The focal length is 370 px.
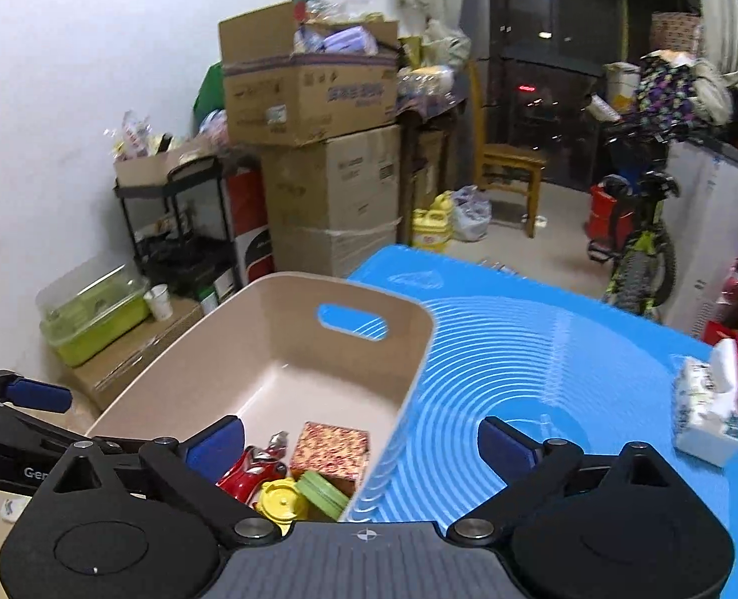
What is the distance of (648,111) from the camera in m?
1.302

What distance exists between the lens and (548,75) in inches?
92.09

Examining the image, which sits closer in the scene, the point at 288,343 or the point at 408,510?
the point at 408,510

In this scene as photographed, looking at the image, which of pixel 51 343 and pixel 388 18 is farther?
pixel 388 18

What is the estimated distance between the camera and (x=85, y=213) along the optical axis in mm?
894

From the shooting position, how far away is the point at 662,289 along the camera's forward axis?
1.172m

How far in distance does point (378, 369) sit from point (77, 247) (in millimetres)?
1072

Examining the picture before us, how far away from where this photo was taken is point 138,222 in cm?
105.5

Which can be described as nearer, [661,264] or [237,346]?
[237,346]

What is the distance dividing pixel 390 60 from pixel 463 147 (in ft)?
3.330

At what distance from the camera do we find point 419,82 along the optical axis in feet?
3.804

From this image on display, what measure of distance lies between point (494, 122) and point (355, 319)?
270.4cm

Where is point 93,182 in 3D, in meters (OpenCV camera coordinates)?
(-0.849, -0.390, 0.891)

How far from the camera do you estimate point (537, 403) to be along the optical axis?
1.283 ft

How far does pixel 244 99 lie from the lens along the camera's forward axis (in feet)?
2.687

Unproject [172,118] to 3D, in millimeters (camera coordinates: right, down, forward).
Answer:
(-692, -664, 1089)

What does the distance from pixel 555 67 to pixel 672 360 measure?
2860 millimetres

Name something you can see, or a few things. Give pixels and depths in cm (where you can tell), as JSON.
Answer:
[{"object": "yellow toy", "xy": [279, 500], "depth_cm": 26.6}, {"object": "bicycle", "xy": [643, 244], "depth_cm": 83.1}, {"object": "blue mat", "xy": [544, 363], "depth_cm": 44.8}, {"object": "beige bin", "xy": [409, 363]}, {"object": "tissue pack", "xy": [703, 403]}, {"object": "green ointment tin", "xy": [324, 491], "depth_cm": 24.5}]
